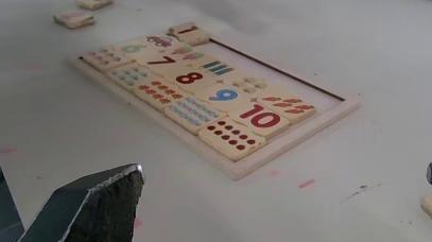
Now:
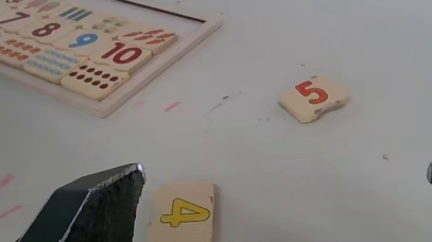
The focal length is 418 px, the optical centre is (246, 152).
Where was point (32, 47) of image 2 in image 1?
[174, 92]
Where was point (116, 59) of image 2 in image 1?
[254, 122]
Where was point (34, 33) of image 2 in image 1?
[178, 79]
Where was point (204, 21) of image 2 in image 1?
[343, 100]
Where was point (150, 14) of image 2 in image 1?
[288, 81]
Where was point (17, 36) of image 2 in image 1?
[162, 79]
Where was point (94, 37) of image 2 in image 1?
[234, 95]
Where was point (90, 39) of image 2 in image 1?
[230, 96]
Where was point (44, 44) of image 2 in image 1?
[185, 91]
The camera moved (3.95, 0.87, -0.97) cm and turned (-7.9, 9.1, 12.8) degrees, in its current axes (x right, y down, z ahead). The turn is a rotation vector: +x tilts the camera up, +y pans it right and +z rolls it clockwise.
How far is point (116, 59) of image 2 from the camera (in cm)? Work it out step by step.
Same point in image 1: (254, 122)
Lens distortion: small
Without the rotation = (254, 122) rotated by (7.9, -9.1, -12.8) degrees = (173, 69)
Shift in x = 173 − 116 = 57 px
Pixels from centre = 173 − 246 = -73 px
Depth = (focal length × move right − pixels from centre × move ahead) ÷ shift = (418 × 3.95 − (-73) × (-0.97)) ÷ 57 = (1651.1 − 70.81) ÷ 57 = 1580.29 ÷ 57 = 27.7 cm
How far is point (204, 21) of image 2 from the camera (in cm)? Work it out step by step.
Same point in image 1: (343, 100)
Lens distortion: small
Without the rotation = (343, 100) rotated by (7.9, -9.1, -12.8) degrees = (257, 29)
Shift in x = 257 − 204 = 53 px
Pixels from centre = 257 − 246 = 11 px
Depth = (focal length × move right − pixels from centre × move ahead) ÷ shift = (418 × 3.95 − 11 × (-0.97)) ÷ 53 = (1651.1 − (-10.67)) ÷ 53 = 1661.77 ÷ 53 = 31.4 cm
